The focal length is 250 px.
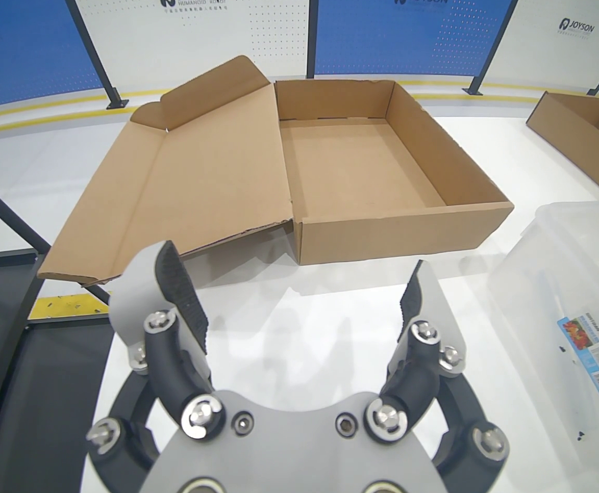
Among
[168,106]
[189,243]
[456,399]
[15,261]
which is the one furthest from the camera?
[15,261]

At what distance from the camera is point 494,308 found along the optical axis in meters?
0.25

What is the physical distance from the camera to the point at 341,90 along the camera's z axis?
426mm

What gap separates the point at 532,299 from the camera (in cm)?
21.1

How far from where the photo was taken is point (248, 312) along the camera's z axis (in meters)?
0.24

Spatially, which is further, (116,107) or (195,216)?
(116,107)

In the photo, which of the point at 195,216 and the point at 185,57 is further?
the point at 185,57

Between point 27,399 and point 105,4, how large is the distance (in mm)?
2264

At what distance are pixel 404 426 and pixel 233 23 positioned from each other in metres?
2.35

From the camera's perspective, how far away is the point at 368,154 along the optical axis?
402mm

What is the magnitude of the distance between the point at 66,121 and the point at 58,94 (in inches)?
13.16

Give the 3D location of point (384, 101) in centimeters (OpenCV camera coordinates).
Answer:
(15.0, -25.8, 44.2)

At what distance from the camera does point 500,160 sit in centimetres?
40.8

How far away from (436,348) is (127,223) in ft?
1.16

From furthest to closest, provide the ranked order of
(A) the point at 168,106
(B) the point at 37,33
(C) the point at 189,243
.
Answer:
(B) the point at 37,33
(A) the point at 168,106
(C) the point at 189,243

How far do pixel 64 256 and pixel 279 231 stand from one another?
0.765 feet

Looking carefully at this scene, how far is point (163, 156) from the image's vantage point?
0.39 metres

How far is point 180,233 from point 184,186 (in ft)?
0.28

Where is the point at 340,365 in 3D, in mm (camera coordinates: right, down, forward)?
(36, 102, 211)

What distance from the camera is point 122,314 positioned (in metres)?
0.09

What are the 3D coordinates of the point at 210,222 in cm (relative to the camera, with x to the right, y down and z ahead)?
(-9.4, -2.5, 25.7)

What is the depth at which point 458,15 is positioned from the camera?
1694 mm

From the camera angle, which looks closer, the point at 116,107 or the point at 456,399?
the point at 456,399
